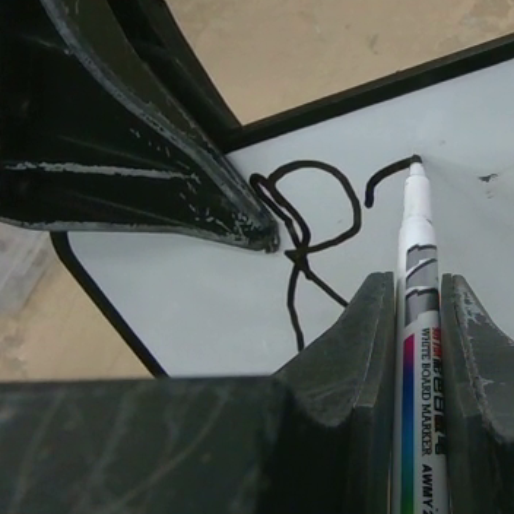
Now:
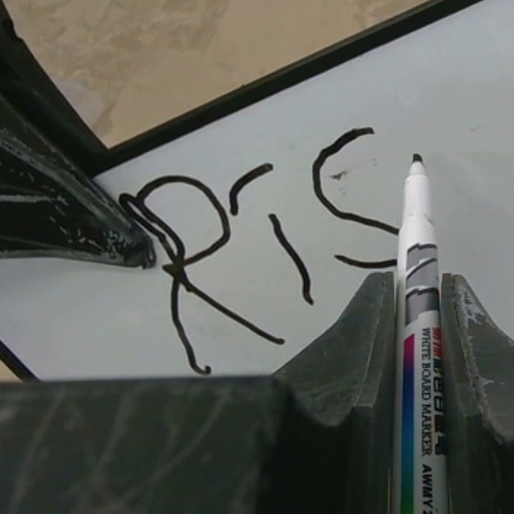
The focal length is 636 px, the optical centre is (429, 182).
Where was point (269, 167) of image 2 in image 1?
[415, 160]
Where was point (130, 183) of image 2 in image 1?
[263, 163]
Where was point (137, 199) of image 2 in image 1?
[269, 181]
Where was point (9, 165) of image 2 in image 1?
[147, 139]
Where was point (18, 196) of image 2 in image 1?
[150, 175]
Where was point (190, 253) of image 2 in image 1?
[316, 241]
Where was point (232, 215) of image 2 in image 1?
[366, 207]
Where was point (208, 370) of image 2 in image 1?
hidden
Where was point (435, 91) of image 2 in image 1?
out of view
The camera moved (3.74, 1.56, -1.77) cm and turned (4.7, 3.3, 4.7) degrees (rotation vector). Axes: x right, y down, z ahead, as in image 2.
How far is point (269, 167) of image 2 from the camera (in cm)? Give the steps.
Same point in image 1: (415, 160)
Lens distortion: small
With the camera's turn undone = (415, 160) rotated by (-4.7, -3.3, -4.7) degrees = (379, 215)
Disparity in x = 379 - 269 = 110 px
Pixels from centre = 379 - 429 = -50 px
Depth = (focal length * move right - pixels from centre * move ahead) / disparity = (636 * 3.74 - (-50) * (-1.77)) / 110 = (2378.64 - 88.5) / 110 = 2290.14 / 110 = 20.8 cm
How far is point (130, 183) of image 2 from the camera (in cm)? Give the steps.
Same point in image 1: (263, 163)
Lens distortion: small
With the camera's turn undone = (263, 163) rotated by (-4.7, -3.3, -4.7) degrees = (224, 231)
Disparity in x = 224 - 130 = 94 px
Pixels from centre = 224 - 429 = -205 px
Depth = (focal length * move right - pixels from centre * move ahead) / disparity = (636 * 3.74 - (-205) * (-1.77)) / 94 = (2378.64 - 362.85) / 94 = 2015.79 / 94 = 21.4 cm
